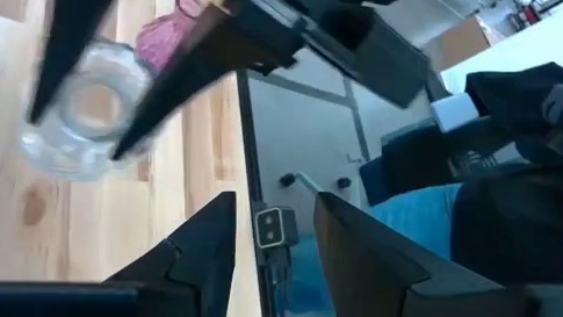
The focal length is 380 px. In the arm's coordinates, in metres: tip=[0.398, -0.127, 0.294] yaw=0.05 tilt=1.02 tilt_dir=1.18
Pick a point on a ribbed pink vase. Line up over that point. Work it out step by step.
Ribbed pink vase: at (164, 31)
Where the gripper would land: (64, 310)
Gap right in the picture: about 0.028 m
Gap up in the picture: about 0.294 m
Picture right, in the arm's axes = (cos(yaw), sin(yaw)) = (cos(0.05), sin(0.05)) = (0.999, 0.050)
Picture up, in the arm's axes = (-sin(yaw), cos(yaw)) = (-0.050, 0.999)
Move = gap right * picture right + gap up * picture up = 0.028 * (0.999, 0.050) + 0.294 * (-0.050, 0.999) = (0.013, 0.295) m
Target = tip + move = (0.398, -0.127) + (0.013, 0.295) = (0.411, 0.168) m
Length of the move = sqrt(0.013^2 + 0.295^2) = 0.295 m
Lined up before moving (within 0.02 m)? 0.295 >= 0.02, so no
